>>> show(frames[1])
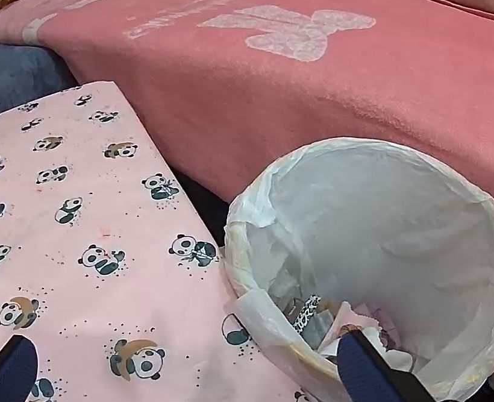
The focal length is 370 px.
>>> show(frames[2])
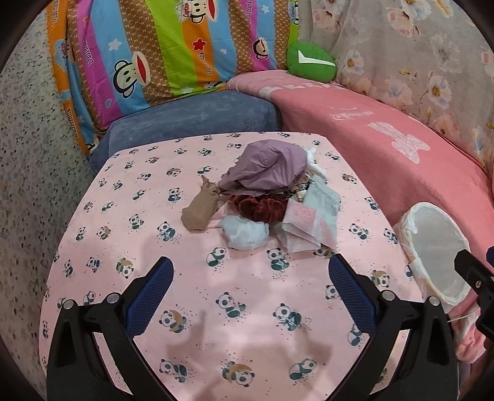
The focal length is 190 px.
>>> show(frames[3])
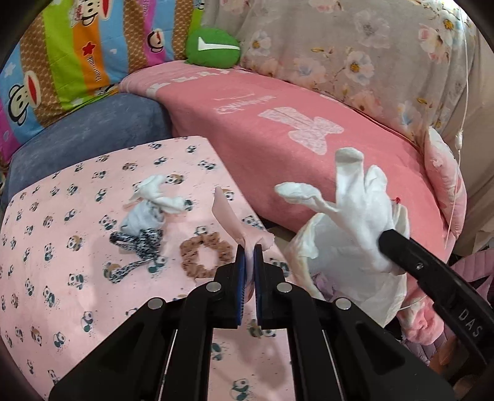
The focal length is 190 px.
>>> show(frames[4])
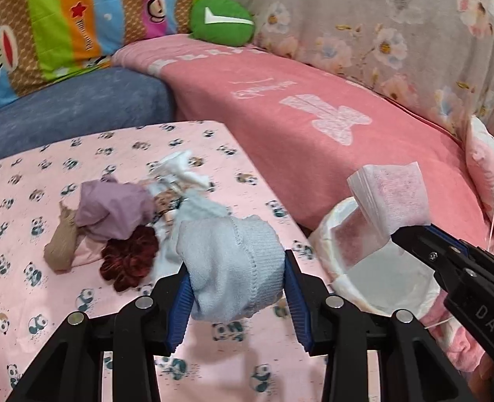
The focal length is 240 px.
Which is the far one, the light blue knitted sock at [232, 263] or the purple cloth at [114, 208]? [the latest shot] the purple cloth
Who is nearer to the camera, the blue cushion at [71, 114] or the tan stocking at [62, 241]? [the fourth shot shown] the tan stocking
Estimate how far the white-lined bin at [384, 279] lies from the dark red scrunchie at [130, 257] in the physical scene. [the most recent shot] 489mm
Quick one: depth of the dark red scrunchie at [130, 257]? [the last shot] 234mm
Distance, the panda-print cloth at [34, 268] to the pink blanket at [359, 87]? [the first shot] 360mm
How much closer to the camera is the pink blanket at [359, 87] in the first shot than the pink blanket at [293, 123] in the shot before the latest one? 113mm
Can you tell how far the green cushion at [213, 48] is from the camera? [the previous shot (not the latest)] 833mm
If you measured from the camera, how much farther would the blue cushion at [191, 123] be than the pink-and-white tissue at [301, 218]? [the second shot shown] 382mm
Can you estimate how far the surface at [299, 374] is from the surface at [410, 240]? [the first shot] 238mm
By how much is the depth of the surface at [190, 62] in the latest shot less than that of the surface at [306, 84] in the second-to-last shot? 136mm
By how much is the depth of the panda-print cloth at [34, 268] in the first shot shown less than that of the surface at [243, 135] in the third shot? 201mm
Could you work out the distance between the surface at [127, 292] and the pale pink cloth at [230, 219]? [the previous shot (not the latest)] 187mm
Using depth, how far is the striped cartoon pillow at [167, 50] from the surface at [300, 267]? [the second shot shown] 961mm
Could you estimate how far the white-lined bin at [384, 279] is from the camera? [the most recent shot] 445mm
